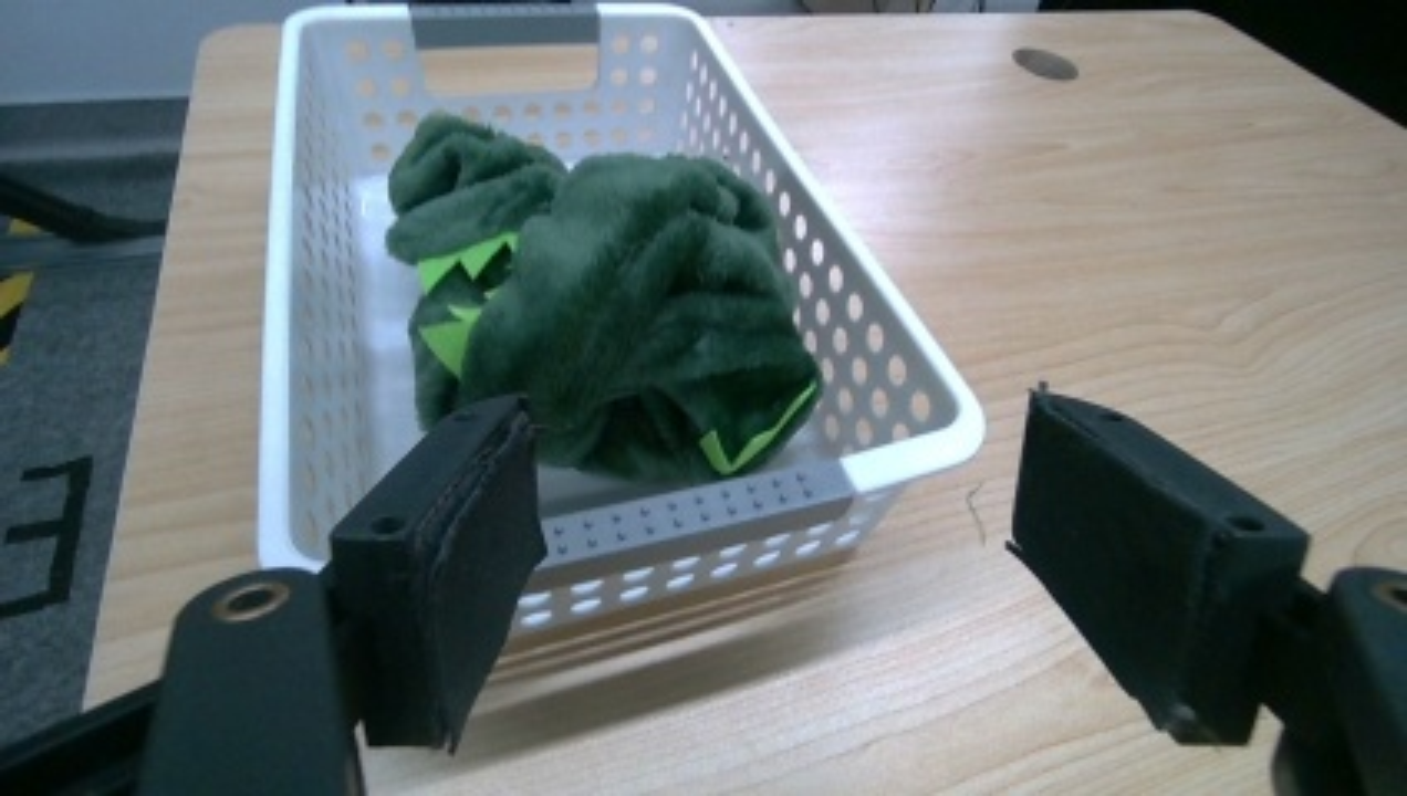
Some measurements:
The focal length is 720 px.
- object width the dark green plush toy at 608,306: 12.1 centimetres
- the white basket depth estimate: 15.4 centimetres
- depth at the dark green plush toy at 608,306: 18.5 centimetres
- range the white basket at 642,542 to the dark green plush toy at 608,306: 6.4 centimetres
